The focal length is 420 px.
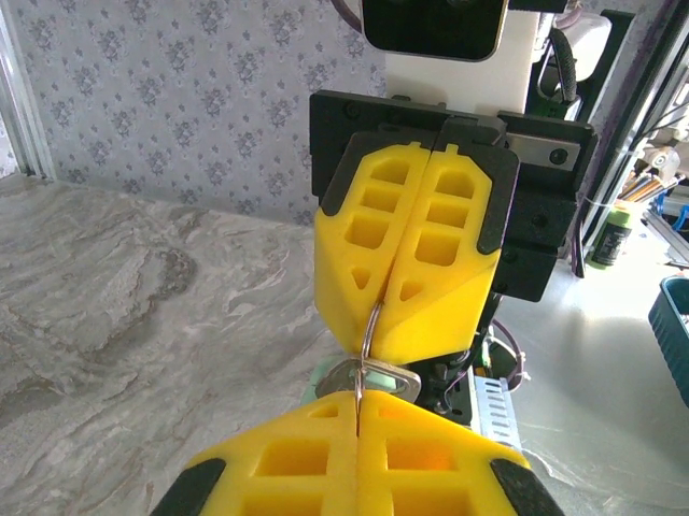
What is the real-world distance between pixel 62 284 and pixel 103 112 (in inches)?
14.99

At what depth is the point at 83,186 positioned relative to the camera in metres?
0.742

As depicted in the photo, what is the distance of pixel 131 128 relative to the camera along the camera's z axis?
0.764 meters

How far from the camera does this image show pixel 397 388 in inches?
4.17

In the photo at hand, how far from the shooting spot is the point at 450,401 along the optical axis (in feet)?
1.471

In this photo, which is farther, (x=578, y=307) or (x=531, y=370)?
(x=578, y=307)

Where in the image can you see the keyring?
(368, 331)

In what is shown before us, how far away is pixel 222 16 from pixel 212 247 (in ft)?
1.174

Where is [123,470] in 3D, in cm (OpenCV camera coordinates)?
(-19.2, 18.0, 35.4)

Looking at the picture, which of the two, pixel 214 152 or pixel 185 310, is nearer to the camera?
pixel 185 310

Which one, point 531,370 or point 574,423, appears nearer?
point 574,423

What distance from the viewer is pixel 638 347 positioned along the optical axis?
57.4 centimetres

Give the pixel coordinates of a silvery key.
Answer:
(401, 380)

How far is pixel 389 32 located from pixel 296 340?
41.7 centimetres

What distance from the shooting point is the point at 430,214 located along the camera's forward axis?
11.8cm

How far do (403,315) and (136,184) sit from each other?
85.9 centimetres

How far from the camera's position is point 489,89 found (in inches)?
5.78

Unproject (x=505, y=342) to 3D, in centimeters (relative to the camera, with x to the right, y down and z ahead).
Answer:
(20.2, 10.9, 54.8)

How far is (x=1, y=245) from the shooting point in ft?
1.894
